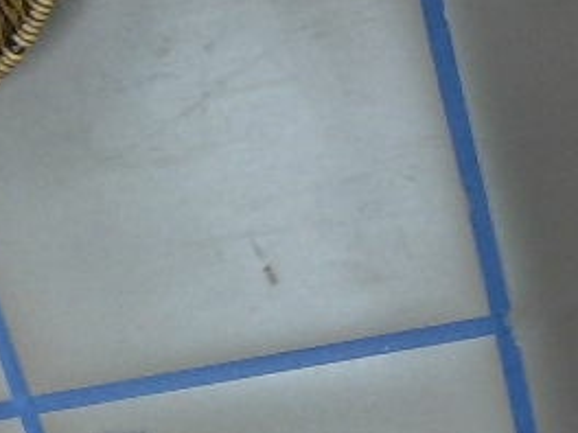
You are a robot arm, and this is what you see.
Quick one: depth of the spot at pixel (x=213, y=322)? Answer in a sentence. The spot at pixel (x=213, y=322) appears at a camera distance of 46.0 cm.
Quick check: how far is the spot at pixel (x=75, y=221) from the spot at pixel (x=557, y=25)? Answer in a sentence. As the crow flies, the spot at pixel (x=75, y=221) to the spot at pixel (x=557, y=25) is 22.3 cm.
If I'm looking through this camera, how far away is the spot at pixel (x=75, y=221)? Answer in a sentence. The distance from the camera to the spot at pixel (x=75, y=221) is 45.3 cm.
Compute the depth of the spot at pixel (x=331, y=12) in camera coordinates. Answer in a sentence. Seen from the camera, the spot at pixel (x=331, y=12) lies at a depth of 40.3 cm.
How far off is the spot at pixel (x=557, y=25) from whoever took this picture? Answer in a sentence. In this image, the depth of the spot at pixel (x=557, y=25) is roughly 39.0 cm.
